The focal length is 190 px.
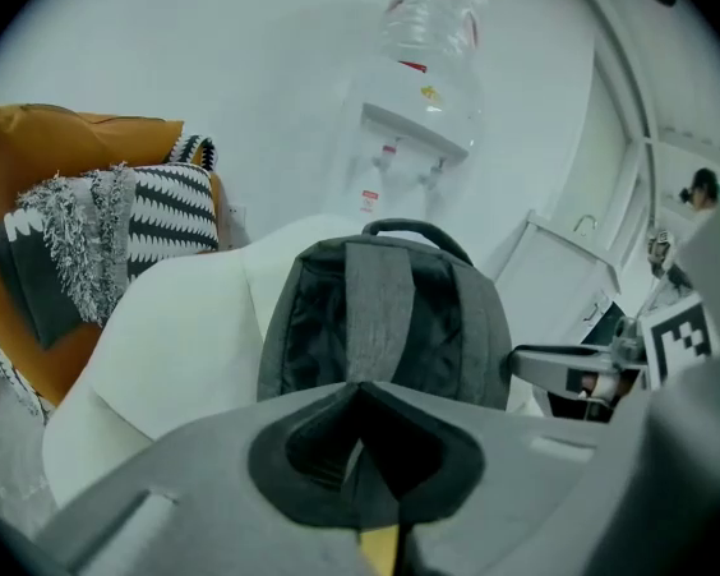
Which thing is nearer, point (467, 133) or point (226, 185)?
point (467, 133)

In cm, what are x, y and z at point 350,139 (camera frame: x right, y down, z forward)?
(-1.8, -27.5, 30.7)

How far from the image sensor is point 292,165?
55.9cm

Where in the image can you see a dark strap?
(368, 489)

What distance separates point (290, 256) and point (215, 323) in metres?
0.136

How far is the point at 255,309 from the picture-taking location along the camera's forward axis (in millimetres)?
252

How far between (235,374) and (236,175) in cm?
64.4

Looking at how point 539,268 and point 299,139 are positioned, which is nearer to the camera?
point 299,139

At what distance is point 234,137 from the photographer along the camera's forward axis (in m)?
0.466

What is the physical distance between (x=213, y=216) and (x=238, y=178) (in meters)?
0.193

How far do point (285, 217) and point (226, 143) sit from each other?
329mm

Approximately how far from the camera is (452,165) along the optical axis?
0.361 metres

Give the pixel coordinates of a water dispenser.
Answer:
(418, 102)

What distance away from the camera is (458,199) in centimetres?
72.0

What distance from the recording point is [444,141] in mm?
323

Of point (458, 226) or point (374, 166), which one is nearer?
point (374, 166)

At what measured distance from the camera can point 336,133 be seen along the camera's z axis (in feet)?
1.725

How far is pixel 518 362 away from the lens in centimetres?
15.2

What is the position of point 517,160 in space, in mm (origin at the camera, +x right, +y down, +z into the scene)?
(721, -592, 642)
